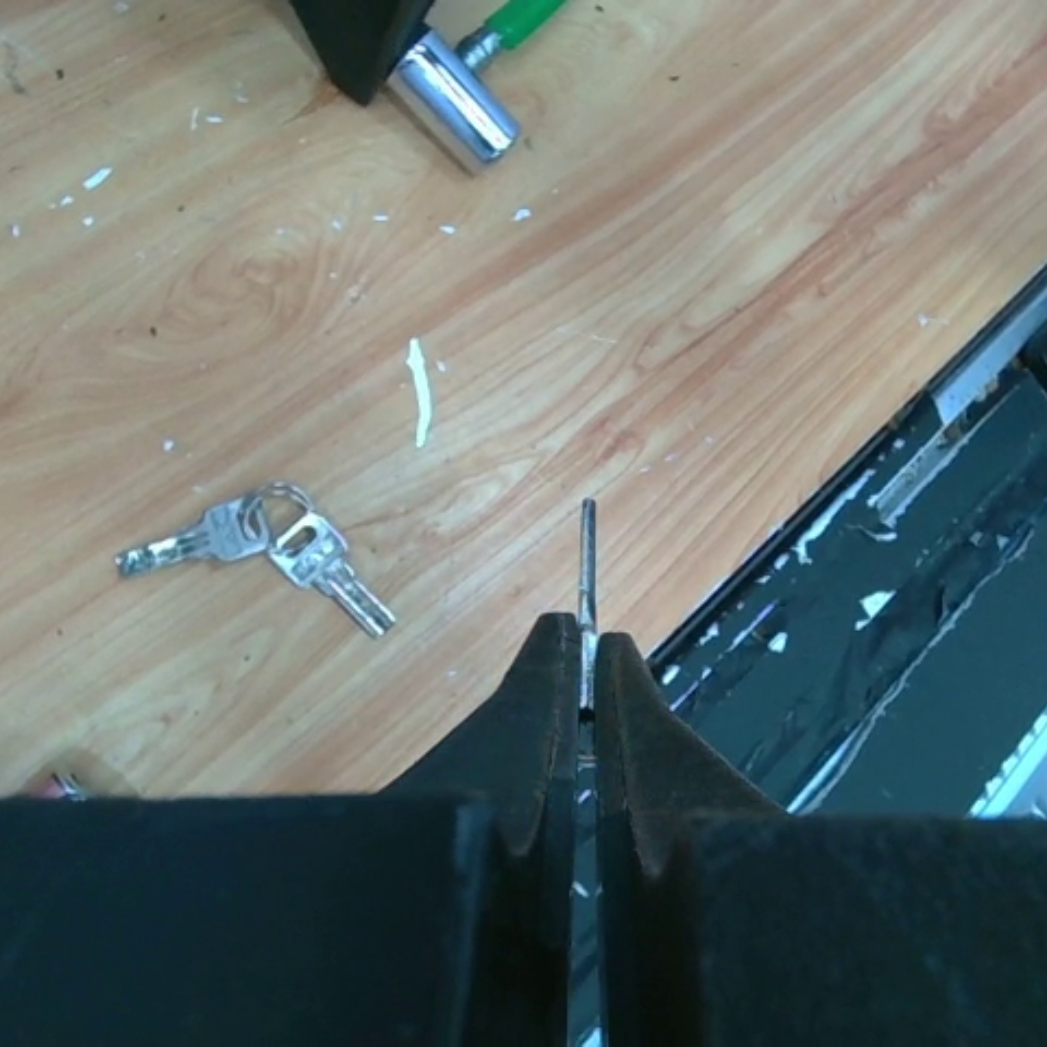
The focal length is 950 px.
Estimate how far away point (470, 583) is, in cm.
28.7
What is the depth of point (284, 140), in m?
0.285
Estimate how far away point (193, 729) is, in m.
0.252
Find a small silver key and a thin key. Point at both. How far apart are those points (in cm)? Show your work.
Small silver key: at (308, 546), depth: about 26.7 cm
Thin key: at (225, 535), depth: about 25.8 cm
Difference across the image: about 2.0 cm
Depth difference = 26.7 - 25.8 = 0.9 cm
Total distance = sqrt(difference across the image^2 + depth difference^2) = sqrt(2.0^2 + 0.9^2) = 2.2 cm
